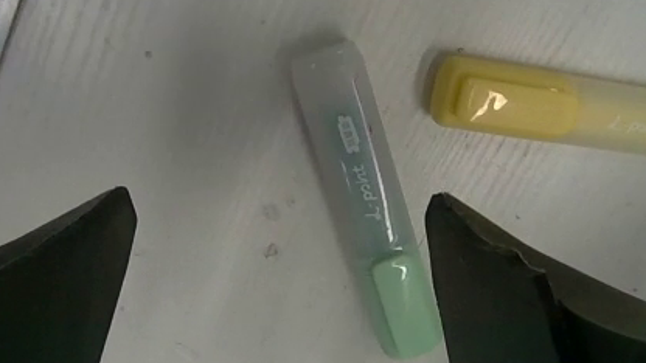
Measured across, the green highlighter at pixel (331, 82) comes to 2.4 cm.
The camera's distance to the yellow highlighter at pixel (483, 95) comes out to 19.1 cm.
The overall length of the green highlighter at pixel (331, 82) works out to 11.5 cm.
